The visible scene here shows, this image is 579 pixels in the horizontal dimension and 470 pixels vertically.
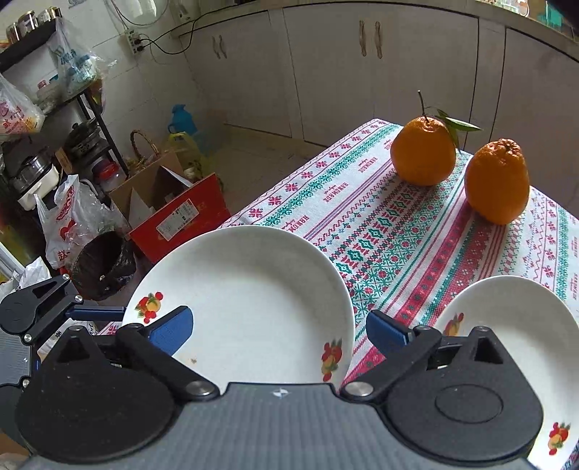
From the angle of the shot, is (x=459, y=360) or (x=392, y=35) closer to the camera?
(x=459, y=360)

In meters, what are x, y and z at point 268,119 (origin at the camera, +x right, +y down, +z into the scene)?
(-0.060, -0.678, 1.306)

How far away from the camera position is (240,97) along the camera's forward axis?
130.7 centimetres

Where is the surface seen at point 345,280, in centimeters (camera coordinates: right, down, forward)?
(5.5, 2.7, 22.1)

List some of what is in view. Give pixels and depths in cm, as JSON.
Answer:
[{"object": "black bin", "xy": [105, 264], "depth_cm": 82.6}]

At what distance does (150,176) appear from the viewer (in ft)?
2.921

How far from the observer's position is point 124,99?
3.871 feet

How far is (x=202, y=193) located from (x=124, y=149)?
993 mm

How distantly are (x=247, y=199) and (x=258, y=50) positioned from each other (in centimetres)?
72.4

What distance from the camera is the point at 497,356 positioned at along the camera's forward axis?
0.201ft

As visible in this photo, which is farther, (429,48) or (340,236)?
(429,48)

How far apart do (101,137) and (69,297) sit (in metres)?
1.367

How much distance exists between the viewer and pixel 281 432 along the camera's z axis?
0.043m

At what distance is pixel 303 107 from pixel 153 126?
36.35 inches

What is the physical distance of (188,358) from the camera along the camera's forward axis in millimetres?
175

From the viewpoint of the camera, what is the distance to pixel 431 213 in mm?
254

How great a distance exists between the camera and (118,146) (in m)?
1.284

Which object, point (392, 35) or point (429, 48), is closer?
point (429, 48)
